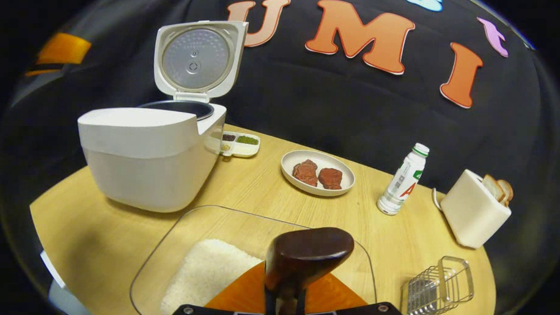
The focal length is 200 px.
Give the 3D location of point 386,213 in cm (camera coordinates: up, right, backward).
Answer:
(-14.6, 25.6, -40.3)

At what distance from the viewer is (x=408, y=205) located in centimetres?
45.9

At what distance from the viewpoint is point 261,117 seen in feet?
2.501

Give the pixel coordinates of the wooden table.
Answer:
(92,243)

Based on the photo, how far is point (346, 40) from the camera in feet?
1.799

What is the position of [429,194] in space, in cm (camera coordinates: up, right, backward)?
(-13.7, 54.0, -54.8)

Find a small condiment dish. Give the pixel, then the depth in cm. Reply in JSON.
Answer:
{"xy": [238, 144], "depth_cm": 60.4}

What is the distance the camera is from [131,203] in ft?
0.822

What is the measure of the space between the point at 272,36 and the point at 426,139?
2.402 feet

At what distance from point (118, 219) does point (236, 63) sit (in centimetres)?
41.9

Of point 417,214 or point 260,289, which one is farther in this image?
point 417,214

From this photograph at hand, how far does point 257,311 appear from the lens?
6.4 cm

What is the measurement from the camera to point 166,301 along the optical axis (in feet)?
0.424

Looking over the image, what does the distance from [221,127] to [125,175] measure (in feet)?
0.790

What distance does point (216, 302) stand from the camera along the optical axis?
0.227 ft

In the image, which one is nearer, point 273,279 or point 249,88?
point 273,279

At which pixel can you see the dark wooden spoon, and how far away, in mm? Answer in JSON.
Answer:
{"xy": [309, 252], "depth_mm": 62}

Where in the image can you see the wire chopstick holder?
[436,288]

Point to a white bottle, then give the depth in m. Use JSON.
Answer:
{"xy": [403, 178], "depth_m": 0.369}

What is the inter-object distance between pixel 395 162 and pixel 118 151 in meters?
0.825

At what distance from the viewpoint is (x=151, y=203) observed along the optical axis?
0.250m

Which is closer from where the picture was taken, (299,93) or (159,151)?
(159,151)
